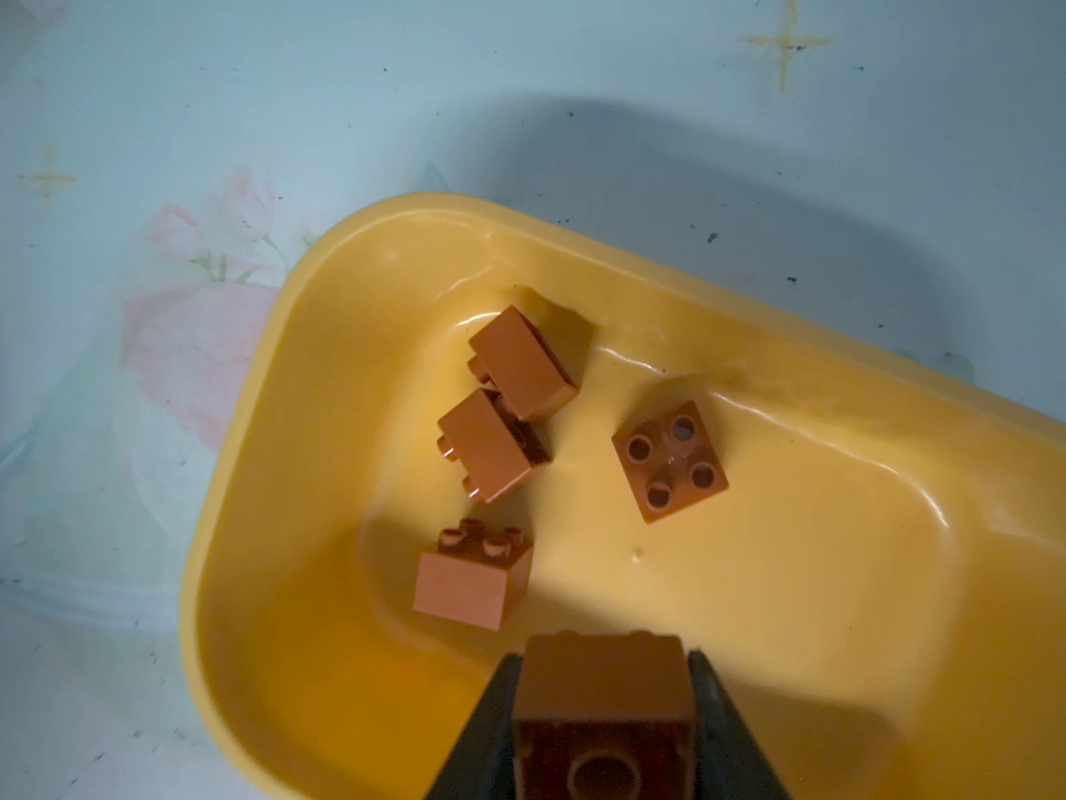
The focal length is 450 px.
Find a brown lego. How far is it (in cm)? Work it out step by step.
Pixel: (669, 461)
Opposite edges: (627, 477), (712, 443)
Apparent size = √((712 − 627)² + (477 − 443)²) = 92 px
True size ≈ 3.2 cm
Depth = focal length × true size / apparent size = 450 × 3.2 / 92 = 15.7 cm
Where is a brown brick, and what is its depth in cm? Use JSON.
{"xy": [602, 694], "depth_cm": 7.3}
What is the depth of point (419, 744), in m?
0.15
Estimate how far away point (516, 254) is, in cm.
13.2
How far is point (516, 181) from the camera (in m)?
0.19
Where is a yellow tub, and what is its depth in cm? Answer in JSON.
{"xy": [847, 589], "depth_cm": 17.4}
